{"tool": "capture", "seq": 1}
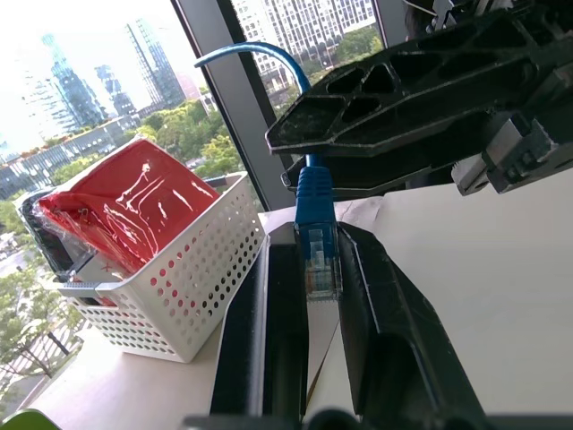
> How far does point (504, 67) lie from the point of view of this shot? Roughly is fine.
9cm.
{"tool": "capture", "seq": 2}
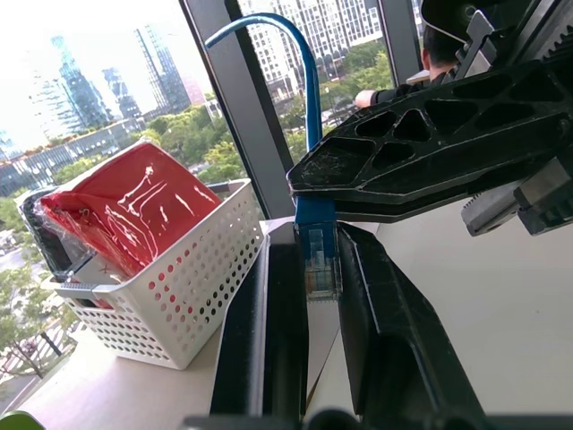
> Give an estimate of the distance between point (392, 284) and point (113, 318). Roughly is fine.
36cm.
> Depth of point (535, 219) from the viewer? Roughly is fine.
10cm.
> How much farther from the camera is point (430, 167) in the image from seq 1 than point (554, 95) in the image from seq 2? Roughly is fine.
3cm.
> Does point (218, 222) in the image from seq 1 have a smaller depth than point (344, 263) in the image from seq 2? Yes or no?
No.
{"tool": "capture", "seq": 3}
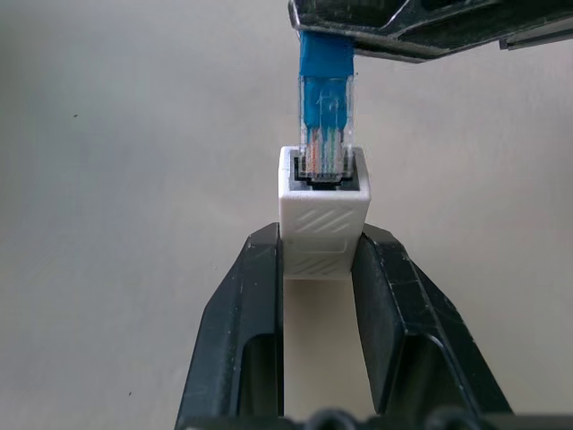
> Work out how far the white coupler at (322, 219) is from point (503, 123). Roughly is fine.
11cm.
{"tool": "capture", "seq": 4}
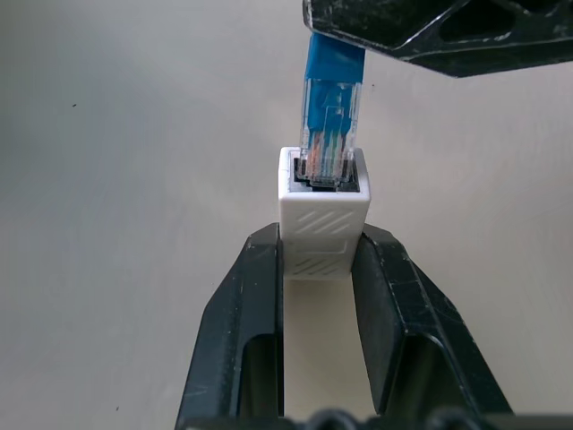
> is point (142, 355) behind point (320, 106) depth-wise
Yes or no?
Yes.
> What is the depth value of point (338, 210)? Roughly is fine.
8cm.
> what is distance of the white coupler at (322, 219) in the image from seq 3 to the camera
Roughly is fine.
8cm.
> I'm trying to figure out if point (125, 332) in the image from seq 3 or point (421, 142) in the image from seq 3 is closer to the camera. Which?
Point (125, 332) in the image from seq 3.
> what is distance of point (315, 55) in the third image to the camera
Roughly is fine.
8cm.
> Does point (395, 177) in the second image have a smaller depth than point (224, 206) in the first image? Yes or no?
Yes.
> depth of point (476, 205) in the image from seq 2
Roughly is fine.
12cm.
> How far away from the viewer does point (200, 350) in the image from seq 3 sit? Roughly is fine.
6cm.
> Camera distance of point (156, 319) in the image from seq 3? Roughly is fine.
10cm.
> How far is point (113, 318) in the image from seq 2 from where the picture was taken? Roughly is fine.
36cm.
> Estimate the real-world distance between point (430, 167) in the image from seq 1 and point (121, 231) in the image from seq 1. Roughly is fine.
35cm.
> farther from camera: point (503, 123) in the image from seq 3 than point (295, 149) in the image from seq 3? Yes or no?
Yes.
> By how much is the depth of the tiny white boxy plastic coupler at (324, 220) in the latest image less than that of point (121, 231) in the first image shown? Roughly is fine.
30cm.
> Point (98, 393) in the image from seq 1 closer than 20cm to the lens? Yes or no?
No.
